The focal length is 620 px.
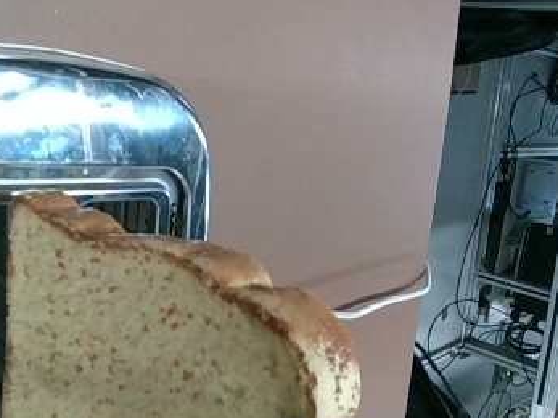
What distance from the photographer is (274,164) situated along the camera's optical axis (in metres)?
0.582

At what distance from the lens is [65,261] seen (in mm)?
194

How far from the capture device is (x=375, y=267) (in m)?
0.720

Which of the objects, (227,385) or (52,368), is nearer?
(227,385)

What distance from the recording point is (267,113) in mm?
564

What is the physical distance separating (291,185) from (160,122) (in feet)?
1.083

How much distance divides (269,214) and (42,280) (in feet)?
1.294

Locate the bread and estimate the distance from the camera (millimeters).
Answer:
(142, 397), 179 millimeters

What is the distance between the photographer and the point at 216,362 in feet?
0.538

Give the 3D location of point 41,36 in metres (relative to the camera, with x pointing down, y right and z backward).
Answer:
(-0.110, -0.150, -0.420)

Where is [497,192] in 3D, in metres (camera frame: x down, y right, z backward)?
(-0.067, 0.873, -2.405)

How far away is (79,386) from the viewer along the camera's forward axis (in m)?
0.193

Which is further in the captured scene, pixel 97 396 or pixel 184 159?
pixel 184 159

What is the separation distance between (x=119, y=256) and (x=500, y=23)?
1.511 metres

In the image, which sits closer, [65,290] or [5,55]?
[65,290]

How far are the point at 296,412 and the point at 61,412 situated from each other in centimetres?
8.6

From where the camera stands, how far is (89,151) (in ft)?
0.844

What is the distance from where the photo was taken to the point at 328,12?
59.2 centimetres
